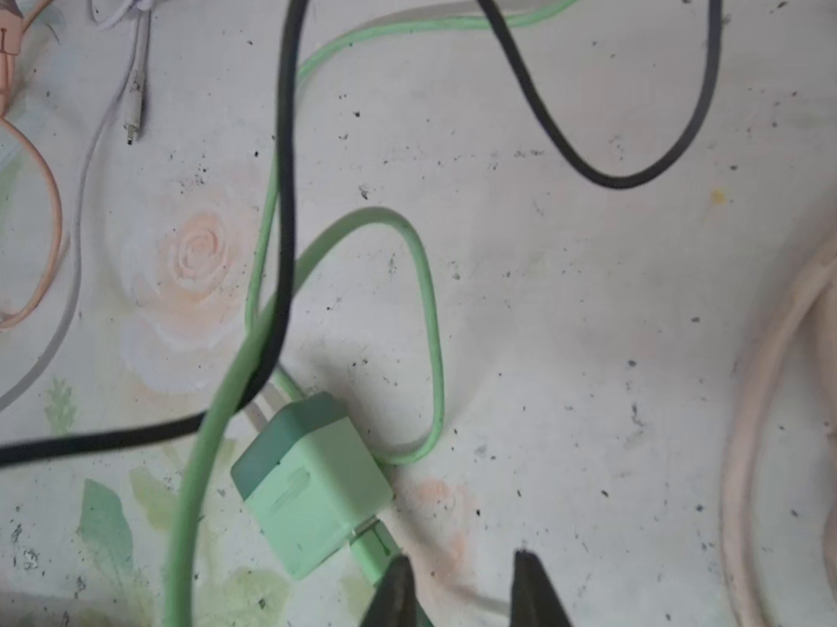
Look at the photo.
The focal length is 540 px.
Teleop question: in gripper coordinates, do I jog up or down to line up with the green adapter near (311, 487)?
down

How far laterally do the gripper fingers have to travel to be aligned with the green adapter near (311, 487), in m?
left by 0.048

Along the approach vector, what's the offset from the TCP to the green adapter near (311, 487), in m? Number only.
0.068

